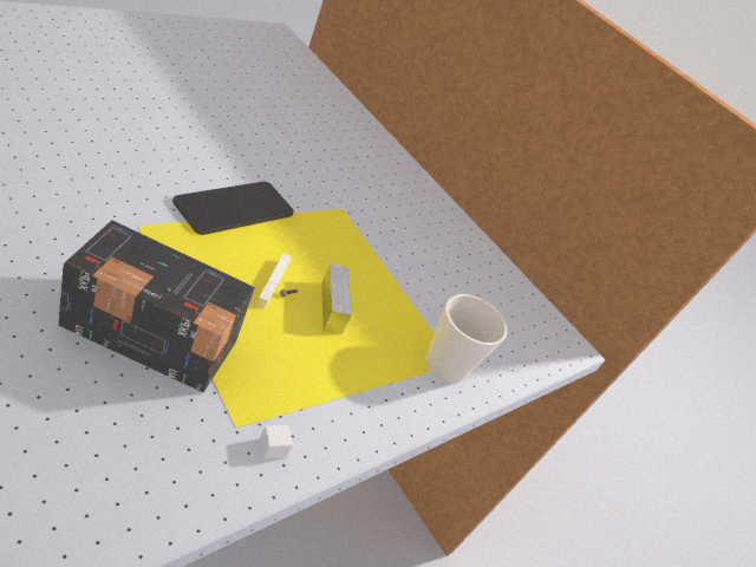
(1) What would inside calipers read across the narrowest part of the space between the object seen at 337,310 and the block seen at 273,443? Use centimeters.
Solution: ~16.9 centimeters
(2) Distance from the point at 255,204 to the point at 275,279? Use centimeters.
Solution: ~15.6 centimeters
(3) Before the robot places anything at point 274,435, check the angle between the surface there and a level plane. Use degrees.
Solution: ~1°
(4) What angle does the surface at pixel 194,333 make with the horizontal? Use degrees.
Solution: ~90°
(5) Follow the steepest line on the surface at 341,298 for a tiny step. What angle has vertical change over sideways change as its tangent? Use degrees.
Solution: ~0°
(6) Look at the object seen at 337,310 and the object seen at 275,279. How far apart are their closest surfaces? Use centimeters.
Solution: ~5.1 centimeters
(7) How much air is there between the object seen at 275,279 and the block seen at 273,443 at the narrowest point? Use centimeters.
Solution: ~18.3 centimeters
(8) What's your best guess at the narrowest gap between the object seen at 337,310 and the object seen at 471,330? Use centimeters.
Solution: ~10.8 centimeters
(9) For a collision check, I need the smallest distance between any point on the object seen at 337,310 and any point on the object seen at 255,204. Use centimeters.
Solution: ~12.9 centimeters
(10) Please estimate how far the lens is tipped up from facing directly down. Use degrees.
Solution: ~51°
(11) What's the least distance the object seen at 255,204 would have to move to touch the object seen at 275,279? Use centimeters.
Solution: ~7.5 centimeters
